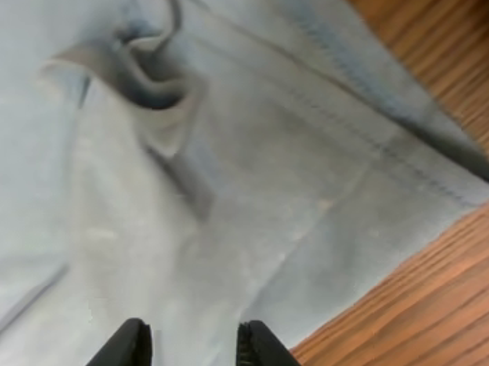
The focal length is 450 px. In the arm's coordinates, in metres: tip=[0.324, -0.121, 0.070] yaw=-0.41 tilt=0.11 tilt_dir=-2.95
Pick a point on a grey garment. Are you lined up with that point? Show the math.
Grey garment: pixel (246, 200)
Spot straight below the gripper: (212, 176)
Error right in the picture ≈ 0.013 m
Error up in the picture ≈ -0.009 m
Picture right, in the arm's axes = (cos(yaw), sin(yaw)) = (cos(-0.41), sin(-0.41)) = (0.917, -0.399)
Picture up, in the arm's axes = (-sin(yaw), cos(yaw)) = (0.399, 0.917)
Move = error right · picture right + error up · picture up = 0.013 · (0.917, -0.399) + (-0.009) · (0.399, 0.917) = (0.008, -0.013) m
Goal = tip + move = (0.324, -0.121) + (0.008, -0.013) = (0.332, -0.134) m
Distance to move = √(0.008² + (-0.013)²) = 0.015 m
Lined up (within 0.02 m)? 0.015 < 0.02, so yes
